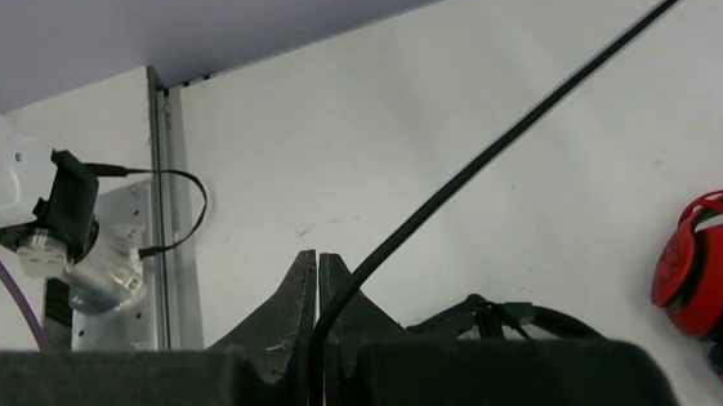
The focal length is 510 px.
Q1. Is the gripper going to be short of the headphones near x=690, y=288 even after moving 50 mm in the direction it points?
A1. Yes

Q2. lateral delta fingertips to the headphones near x=690, y=288
A2. From here, 256 mm right.

